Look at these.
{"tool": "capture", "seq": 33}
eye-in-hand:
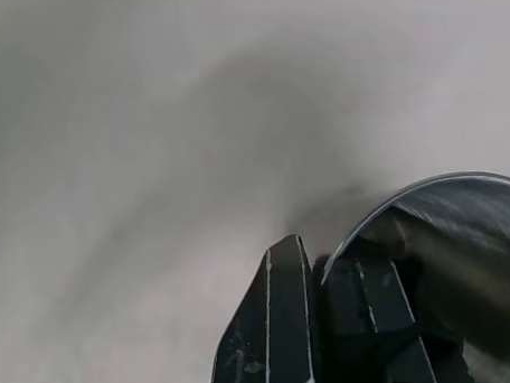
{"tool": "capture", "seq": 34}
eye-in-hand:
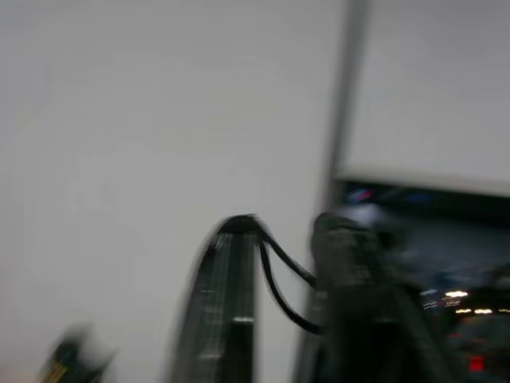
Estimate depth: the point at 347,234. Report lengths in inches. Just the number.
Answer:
3.2
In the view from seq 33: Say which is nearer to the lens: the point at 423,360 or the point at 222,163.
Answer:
point at 423,360
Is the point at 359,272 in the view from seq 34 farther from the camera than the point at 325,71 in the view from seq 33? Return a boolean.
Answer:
False
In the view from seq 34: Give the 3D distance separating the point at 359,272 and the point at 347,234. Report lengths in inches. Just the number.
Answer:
0.5
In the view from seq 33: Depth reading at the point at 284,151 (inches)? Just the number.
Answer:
6.4
